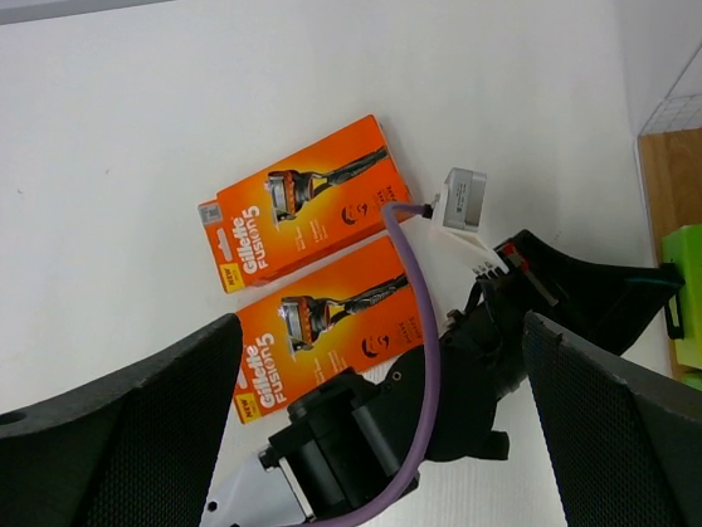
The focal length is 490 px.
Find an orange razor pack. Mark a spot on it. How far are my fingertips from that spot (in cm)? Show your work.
Where the fingertips would meet: pixel (378, 325), depth: about 14.9 cm
Orange razor pack: pixel (316, 201), depth: about 46.0 cm
Forward = object depth - fingertip depth = 46.0 - 14.9 = 31.1 cm
Right of the fingertips: about -6.2 cm
Down from the fingertips: about -7.2 cm
Total distance = sqrt(forward^2 + right^2 + down^2) = sqrt(31.1^2 + (-6.2)^2 + (-7.2)^2) = 32.5 cm
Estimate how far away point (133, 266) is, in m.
0.53
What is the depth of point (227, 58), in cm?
53.8
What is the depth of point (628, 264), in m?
0.40
